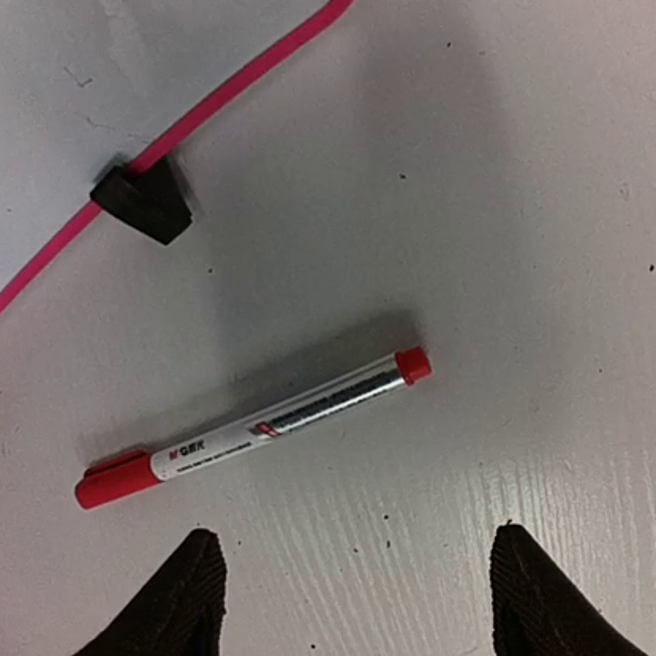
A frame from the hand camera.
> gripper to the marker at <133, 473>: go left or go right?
left
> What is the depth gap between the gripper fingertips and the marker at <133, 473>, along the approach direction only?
~6.5 cm
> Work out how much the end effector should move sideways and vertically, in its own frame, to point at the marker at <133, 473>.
8.3 cm to the left, 5.4 cm down
